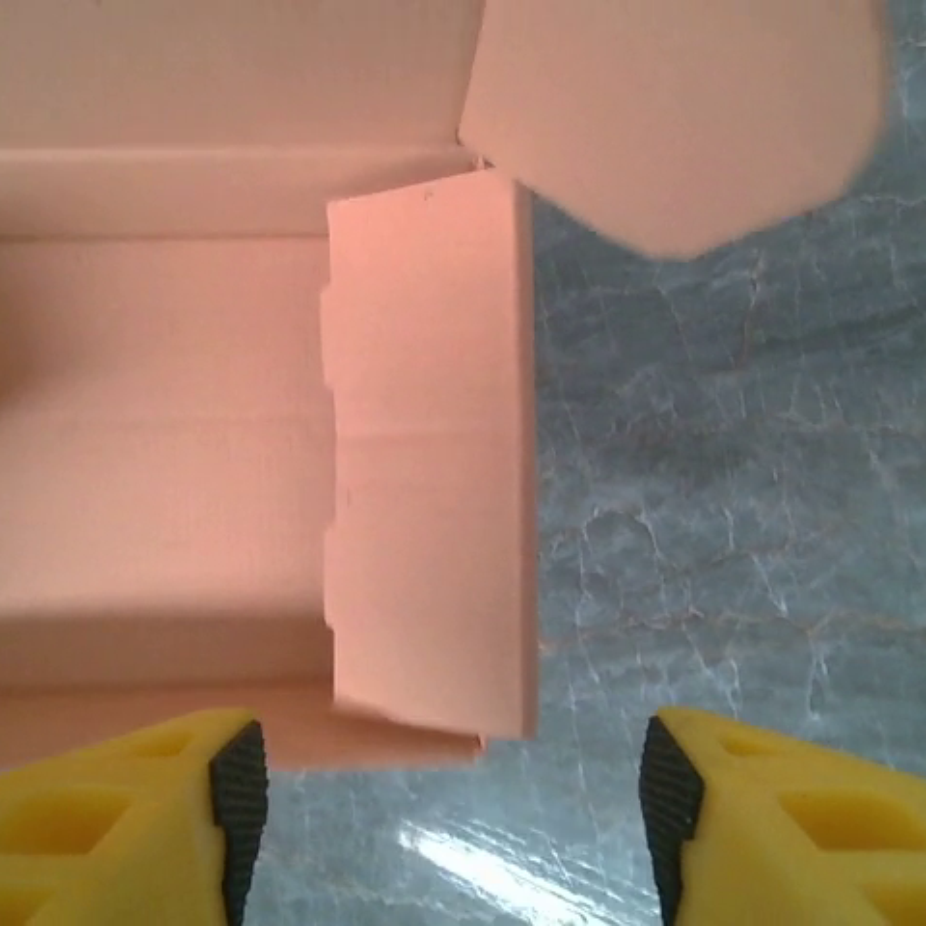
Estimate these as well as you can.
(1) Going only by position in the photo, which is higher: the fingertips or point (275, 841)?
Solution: In the photo, the fingertips appear higher than point (275, 841).
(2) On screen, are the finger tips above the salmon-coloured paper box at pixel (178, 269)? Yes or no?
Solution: No.
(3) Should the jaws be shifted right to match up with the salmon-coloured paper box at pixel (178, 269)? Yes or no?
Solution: no
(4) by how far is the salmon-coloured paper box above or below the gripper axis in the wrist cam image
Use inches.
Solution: To line the gripper up with the salmon-coloured paper box in its own frame, it must move 1.5 inches up.
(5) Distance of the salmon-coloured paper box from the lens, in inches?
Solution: The salmon-coloured paper box lies at roughly 6.4 inches from the camera.
